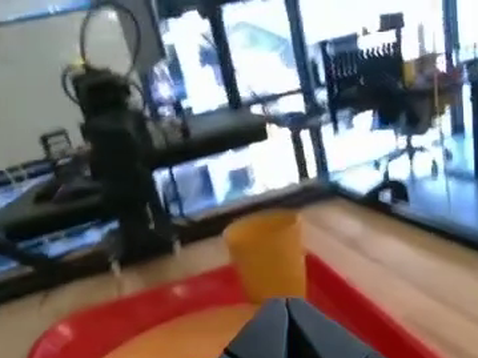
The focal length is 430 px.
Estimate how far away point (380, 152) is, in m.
3.766
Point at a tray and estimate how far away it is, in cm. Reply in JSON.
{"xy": [96, 328], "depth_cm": 52.5}
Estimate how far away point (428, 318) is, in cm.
40.5
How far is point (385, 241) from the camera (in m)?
0.579
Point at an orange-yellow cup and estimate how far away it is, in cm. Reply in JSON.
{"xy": [282, 280], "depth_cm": 42.9}
